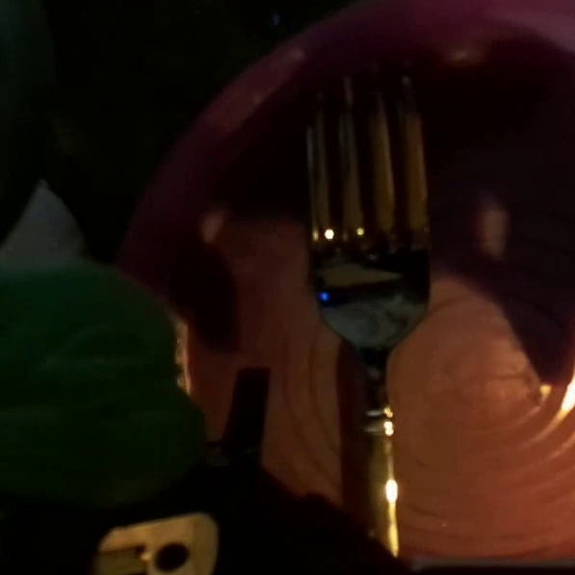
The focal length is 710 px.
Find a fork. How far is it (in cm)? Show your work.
Pixel: (367, 216)
Edges: (322, 317), (424, 314)
Apparent size = sqrt((424 - 322)^2 + (317 - 314)^2) = 102 px
True size ≈ 2.3 cm
Depth = focal length * true size / apparent size = 710 * 2.3 / 102 = 16.0 cm
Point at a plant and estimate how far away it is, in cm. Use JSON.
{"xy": [42, 404], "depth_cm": 8.2}
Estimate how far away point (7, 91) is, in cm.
9.0
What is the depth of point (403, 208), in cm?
14.9
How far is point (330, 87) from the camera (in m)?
0.145
